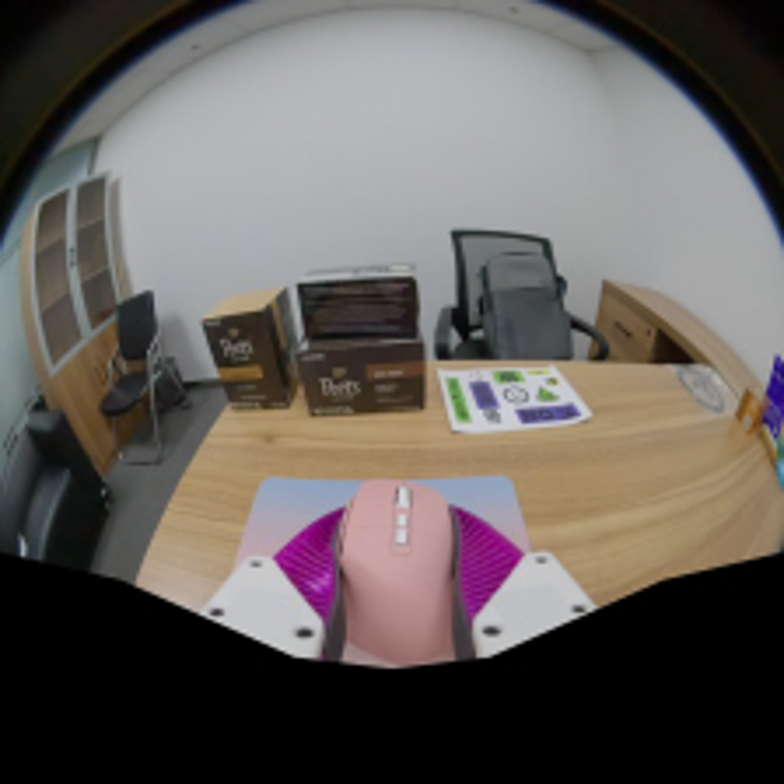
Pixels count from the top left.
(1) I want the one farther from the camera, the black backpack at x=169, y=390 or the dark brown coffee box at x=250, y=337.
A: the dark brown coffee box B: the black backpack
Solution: B
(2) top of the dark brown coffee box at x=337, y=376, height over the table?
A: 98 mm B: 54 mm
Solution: A
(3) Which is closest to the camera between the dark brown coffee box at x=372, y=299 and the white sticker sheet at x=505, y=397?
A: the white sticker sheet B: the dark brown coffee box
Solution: B
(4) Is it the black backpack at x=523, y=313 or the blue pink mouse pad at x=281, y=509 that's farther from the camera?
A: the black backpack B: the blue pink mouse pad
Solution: A
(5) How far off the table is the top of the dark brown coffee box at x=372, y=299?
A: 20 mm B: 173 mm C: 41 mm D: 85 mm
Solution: B
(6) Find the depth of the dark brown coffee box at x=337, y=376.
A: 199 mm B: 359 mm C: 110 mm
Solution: B
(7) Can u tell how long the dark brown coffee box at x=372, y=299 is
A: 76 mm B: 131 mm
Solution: B
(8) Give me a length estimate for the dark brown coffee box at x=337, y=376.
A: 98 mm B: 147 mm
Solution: B
